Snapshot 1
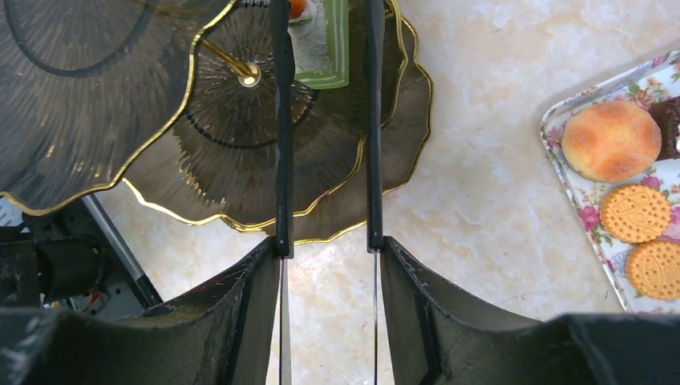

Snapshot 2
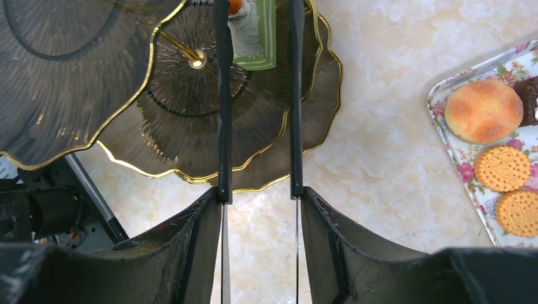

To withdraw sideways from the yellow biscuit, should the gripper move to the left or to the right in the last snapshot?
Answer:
Left
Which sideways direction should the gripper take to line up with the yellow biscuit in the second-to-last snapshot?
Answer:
Right
